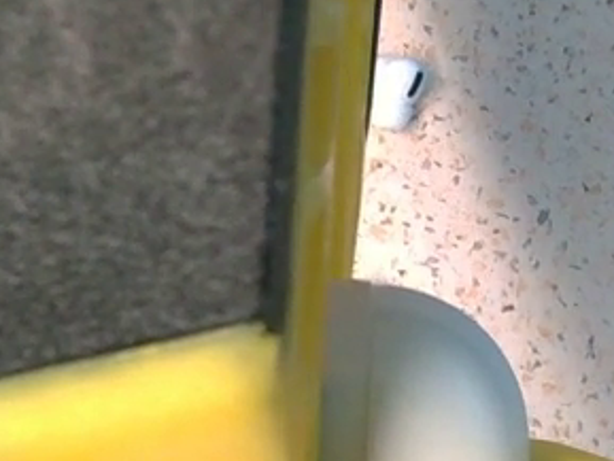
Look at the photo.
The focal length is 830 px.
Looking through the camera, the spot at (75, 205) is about 1.5 inches away.
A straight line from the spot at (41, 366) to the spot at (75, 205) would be 0.4 inches long.
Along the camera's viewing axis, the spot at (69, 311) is 1.6 inches out.
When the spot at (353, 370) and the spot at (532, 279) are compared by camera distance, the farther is the spot at (532, 279).
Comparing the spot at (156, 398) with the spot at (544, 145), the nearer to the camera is the spot at (156, 398).
